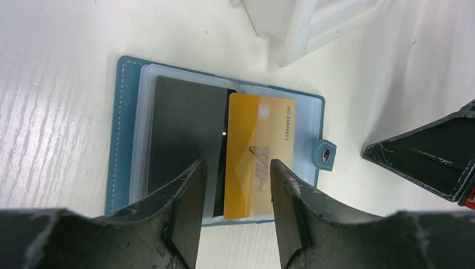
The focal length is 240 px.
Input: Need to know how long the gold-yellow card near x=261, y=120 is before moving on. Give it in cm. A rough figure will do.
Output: 8
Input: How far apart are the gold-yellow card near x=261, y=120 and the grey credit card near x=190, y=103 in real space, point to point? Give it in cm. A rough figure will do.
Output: 5
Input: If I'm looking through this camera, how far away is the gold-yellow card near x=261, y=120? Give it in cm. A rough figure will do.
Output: 17
